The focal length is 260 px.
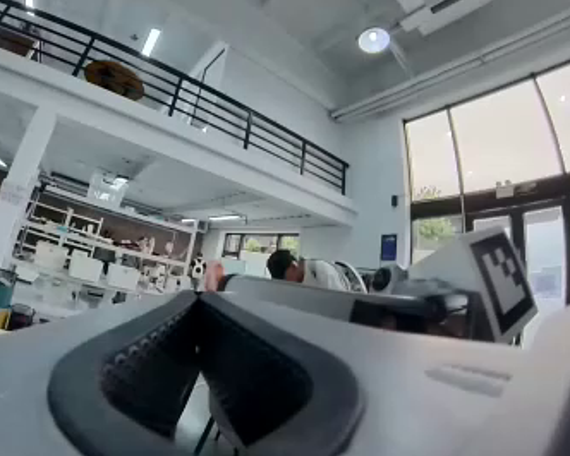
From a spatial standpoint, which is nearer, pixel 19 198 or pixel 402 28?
pixel 19 198

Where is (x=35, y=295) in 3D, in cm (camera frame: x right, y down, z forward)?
(-261.5, 93.6, 203.1)

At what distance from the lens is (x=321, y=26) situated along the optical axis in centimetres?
443.9

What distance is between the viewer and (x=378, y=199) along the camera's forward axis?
5.183 m

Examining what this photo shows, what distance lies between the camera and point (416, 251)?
4864 mm

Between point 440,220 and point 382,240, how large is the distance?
1.105 meters

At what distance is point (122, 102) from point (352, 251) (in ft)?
15.315

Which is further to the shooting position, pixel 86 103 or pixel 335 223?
pixel 335 223

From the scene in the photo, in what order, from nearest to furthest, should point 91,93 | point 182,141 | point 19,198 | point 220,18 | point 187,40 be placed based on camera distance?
point 19,198 < point 91,93 < point 182,141 < point 220,18 < point 187,40

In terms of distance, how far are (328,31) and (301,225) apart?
14.023 ft

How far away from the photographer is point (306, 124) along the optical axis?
5090 millimetres

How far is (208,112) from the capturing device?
3.297 m

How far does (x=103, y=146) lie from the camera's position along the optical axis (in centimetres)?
318.0

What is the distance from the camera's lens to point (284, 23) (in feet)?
14.315

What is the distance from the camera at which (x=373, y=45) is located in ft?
12.819

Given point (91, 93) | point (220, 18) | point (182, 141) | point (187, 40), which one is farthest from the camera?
point (187, 40)

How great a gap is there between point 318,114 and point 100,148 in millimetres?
4447

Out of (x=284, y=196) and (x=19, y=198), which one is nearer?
(x=19, y=198)

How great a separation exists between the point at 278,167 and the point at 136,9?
4.840m

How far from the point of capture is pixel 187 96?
3322 mm

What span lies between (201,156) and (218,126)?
752 mm

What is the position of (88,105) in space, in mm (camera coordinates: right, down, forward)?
(-2061, -1275, 2012)

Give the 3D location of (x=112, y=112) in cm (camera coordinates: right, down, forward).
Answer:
(-185.1, -124.1, 220.4)
